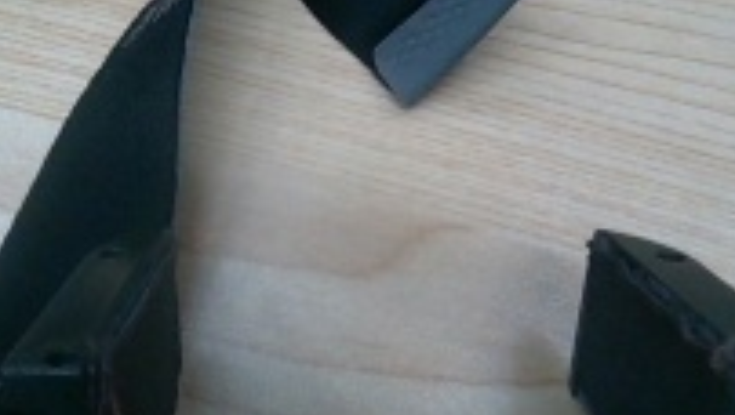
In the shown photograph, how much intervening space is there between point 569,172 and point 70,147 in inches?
3.03

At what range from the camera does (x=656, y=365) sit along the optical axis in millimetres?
79

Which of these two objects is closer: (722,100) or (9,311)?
(9,311)

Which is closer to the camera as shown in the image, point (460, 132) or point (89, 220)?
point (89, 220)

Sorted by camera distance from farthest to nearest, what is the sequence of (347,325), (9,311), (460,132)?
(460,132) > (347,325) > (9,311)

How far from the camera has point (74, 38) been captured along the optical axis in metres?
0.14

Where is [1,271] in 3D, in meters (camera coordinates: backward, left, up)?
(-0.094, 0.045, -0.008)

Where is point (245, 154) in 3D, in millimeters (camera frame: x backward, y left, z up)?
(-129, 20, 8)

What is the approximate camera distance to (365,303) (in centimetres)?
11.5

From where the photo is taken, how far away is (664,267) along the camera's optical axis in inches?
3.36

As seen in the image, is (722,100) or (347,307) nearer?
(347,307)

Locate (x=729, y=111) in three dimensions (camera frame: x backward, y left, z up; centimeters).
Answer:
(-14.1, -6.1, 1.6)

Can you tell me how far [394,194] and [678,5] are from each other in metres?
0.07

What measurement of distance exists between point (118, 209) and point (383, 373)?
0.04m

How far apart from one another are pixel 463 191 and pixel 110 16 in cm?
7.2

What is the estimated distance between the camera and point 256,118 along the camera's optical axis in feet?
0.44

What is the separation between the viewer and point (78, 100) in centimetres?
12.9

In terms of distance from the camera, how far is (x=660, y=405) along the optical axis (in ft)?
0.26

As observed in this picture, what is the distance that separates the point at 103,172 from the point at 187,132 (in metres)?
0.03

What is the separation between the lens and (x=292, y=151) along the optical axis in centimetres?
13.0

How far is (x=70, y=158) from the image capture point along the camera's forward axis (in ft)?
0.34

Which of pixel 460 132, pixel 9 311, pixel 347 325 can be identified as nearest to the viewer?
pixel 9 311

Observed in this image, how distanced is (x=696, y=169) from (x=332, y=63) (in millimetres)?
63
